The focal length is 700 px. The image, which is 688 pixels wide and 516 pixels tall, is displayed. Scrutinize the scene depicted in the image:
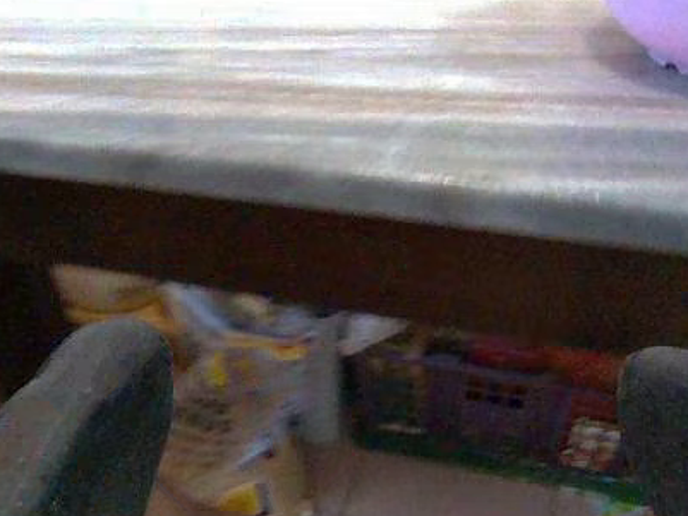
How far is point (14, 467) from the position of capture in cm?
6.3

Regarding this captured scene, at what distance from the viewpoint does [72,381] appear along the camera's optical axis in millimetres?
77

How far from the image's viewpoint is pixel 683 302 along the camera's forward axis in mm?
244

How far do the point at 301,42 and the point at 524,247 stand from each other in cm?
16.2

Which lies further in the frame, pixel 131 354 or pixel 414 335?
pixel 414 335

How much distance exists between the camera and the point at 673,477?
86mm

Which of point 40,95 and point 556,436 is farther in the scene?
point 556,436

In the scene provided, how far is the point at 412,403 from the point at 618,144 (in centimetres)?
78.6

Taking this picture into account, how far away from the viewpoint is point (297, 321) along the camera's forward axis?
813mm

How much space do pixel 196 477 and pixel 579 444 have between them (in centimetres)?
53.1

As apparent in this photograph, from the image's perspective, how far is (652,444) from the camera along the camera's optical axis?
0.091 meters

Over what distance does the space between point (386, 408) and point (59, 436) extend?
97.3 centimetres

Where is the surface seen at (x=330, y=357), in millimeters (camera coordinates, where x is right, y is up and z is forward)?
(-19, -133, 923)

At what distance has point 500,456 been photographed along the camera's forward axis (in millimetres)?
996

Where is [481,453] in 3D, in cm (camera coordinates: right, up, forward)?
(20.2, -28.8, 100.3)

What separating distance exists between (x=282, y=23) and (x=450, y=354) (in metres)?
0.640

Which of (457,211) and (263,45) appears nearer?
(457,211)

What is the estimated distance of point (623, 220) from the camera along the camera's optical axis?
0.216 m

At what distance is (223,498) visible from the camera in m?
0.946

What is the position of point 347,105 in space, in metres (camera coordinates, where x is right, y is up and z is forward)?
(0.001, 0.060, 0.281)

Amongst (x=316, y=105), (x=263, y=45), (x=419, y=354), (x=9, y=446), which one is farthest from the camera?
(x=419, y=354)

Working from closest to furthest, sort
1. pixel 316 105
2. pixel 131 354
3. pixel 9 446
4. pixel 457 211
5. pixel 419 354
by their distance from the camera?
pixel 9 446, pixel 131 354, pixel 457 211, pixel 316 105, pixel 419 354

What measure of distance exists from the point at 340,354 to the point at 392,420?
6.09 inches
